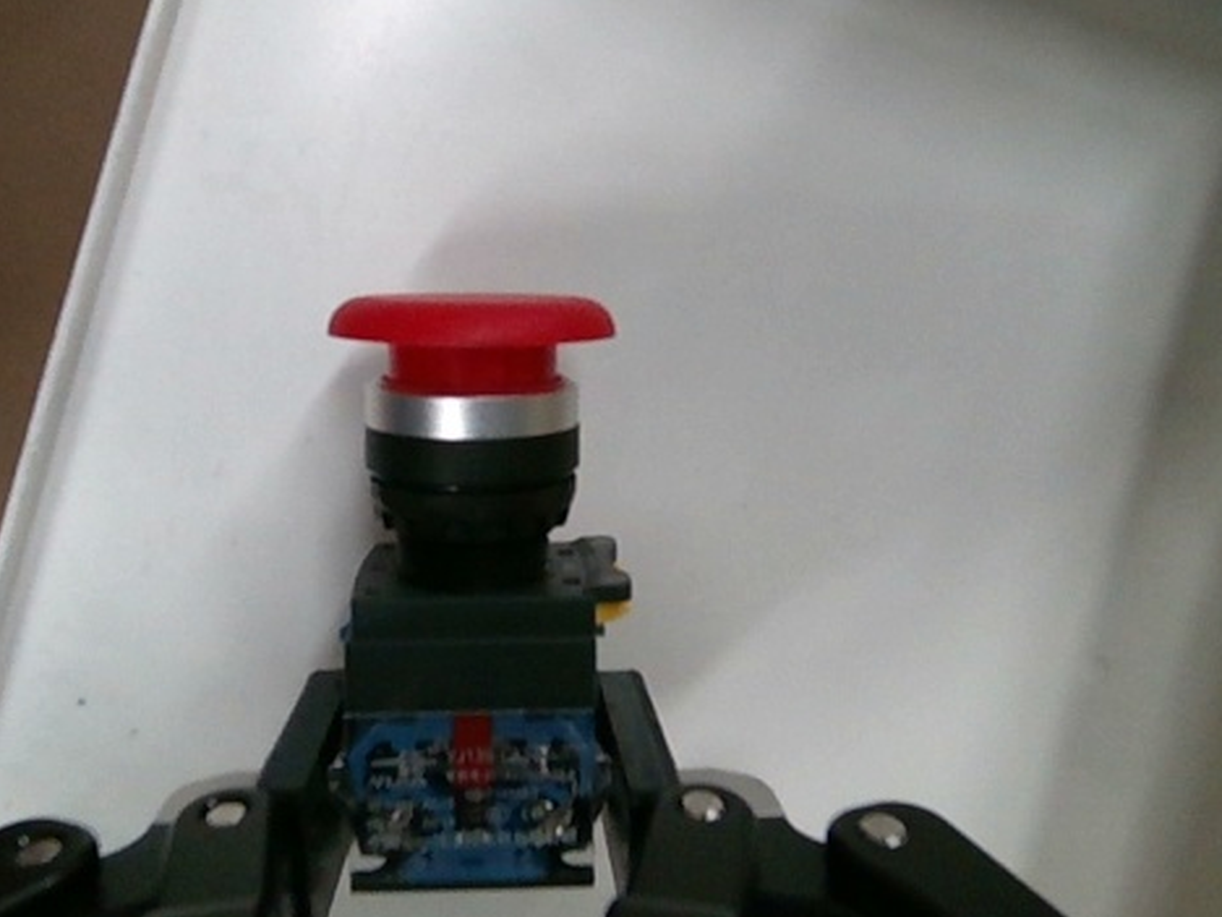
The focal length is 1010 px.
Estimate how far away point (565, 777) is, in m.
0.127
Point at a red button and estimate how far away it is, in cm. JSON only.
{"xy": [460, 343], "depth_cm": 12.5}
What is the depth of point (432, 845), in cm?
12.7
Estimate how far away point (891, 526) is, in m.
0.199
